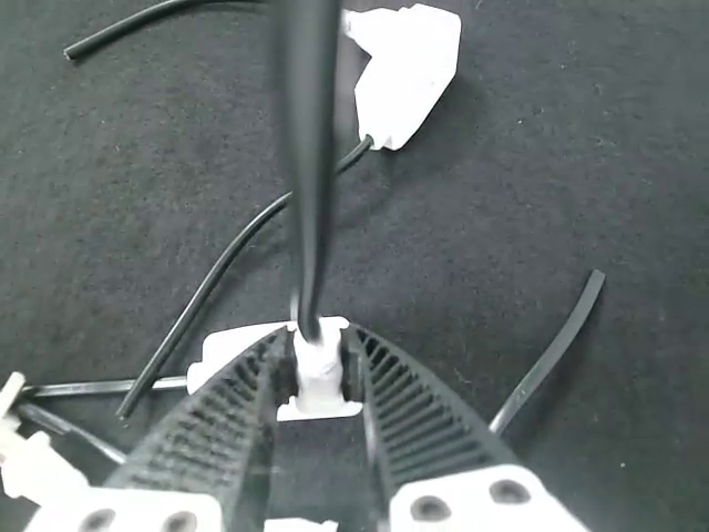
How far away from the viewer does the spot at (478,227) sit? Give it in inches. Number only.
7.2
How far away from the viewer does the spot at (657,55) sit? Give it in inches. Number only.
7.9
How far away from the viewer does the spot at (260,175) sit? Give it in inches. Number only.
7.6
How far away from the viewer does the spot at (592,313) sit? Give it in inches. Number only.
6.9
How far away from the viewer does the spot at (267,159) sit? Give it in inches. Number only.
7.7
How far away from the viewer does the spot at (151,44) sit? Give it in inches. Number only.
8.4
